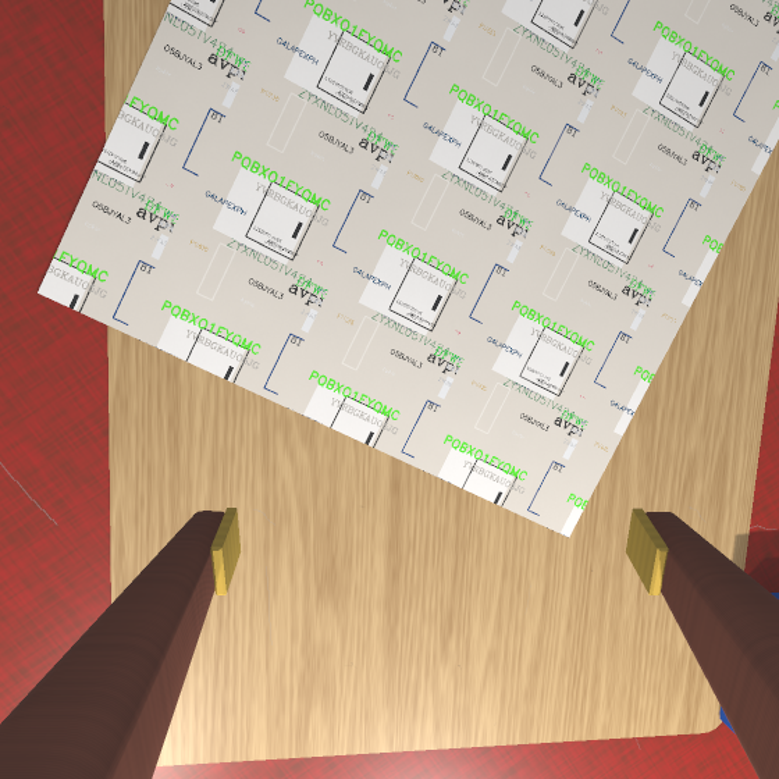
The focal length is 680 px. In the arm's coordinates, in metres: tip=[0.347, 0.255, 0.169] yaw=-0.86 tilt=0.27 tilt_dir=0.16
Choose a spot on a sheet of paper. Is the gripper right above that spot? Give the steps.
Sheet of paper: pixel (431, 214)
Spot straight below the gripper: (369, 425)
Gap right in the image: about 0.023 m
Gap up in the image: about 0.075 m
Image right, in the arm's axes = (cos(yaw), sin(yaw)) = (cos(-0.86), sin(-0.86)) = (0.652, -0.758)
Image up, in the arm's axes = (-sin(yaw), cos(yaw)) = (0.758, 0.652)
Move = gap right * image right + gap up * image up = 0.023 * (0.652, -0.758) + 0.075 * (0.758, 0.652) = (0.072, 0.031) m
Goal = tip + move = (0.347, 0.255) + (0.072, 0.031) = (0.419, 0.286) m
Length of the move = sqrt(0.072^2 + 0.031^2) = 0.078 m
Lined up (within 0.02 m)? 0.078 >= 0.02, so no
